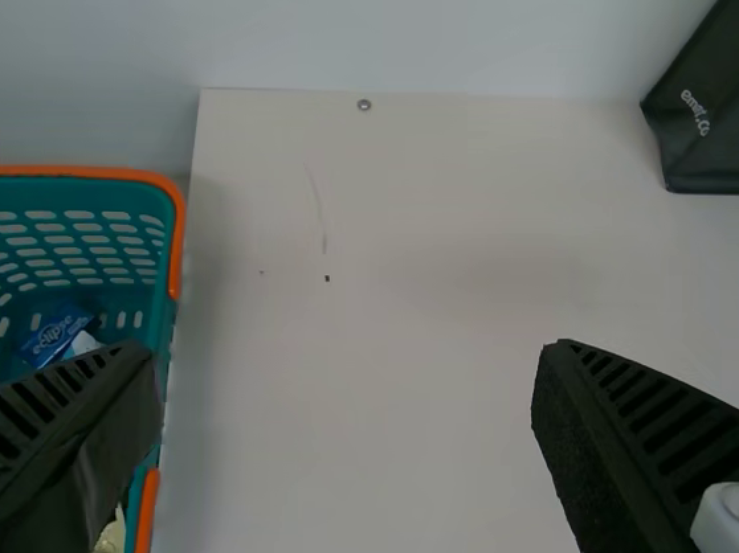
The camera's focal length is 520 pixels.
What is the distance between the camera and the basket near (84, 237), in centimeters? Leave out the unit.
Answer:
49.8
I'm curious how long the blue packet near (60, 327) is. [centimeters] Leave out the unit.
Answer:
7.2
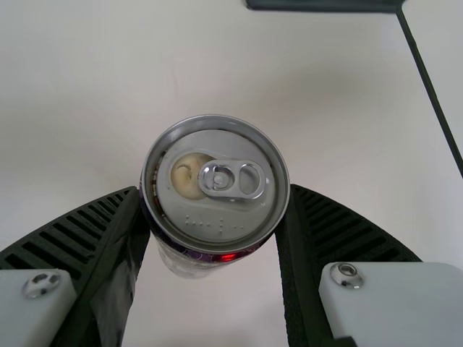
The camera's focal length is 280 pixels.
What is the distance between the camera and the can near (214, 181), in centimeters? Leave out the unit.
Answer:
10.6
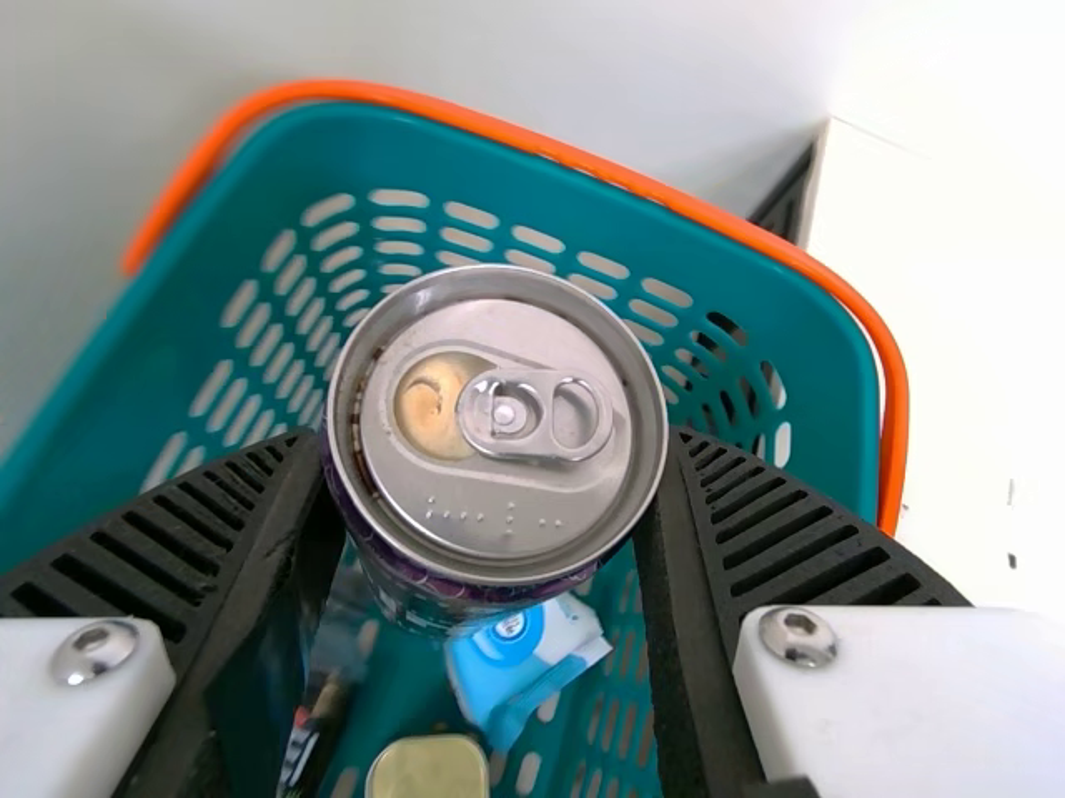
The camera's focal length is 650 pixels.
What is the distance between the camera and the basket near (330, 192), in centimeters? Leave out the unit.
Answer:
28.3
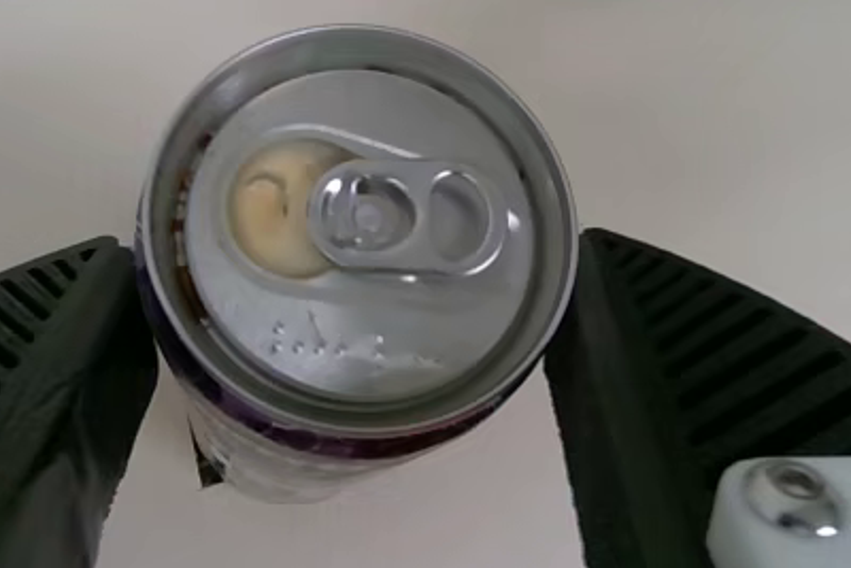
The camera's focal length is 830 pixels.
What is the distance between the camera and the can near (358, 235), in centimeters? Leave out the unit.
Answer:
10.6
